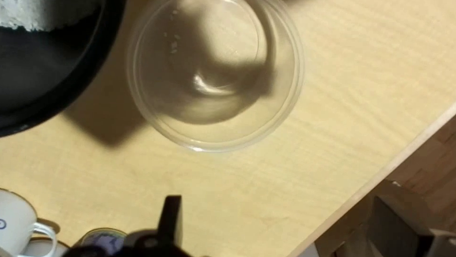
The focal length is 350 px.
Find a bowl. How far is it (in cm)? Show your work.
Position in the image: (216, 56)
Edge pixels: (127, 74), (303, 74)
Apparent size = 303 - 127 = 176 px
Actual size ~ 17.3 cm
Depth = focal length * actual size / apparent size = 350 * 17.3 / 176 = 34.4 cm
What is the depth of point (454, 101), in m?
0.38
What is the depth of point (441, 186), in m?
1.70
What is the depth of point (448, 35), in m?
0.33
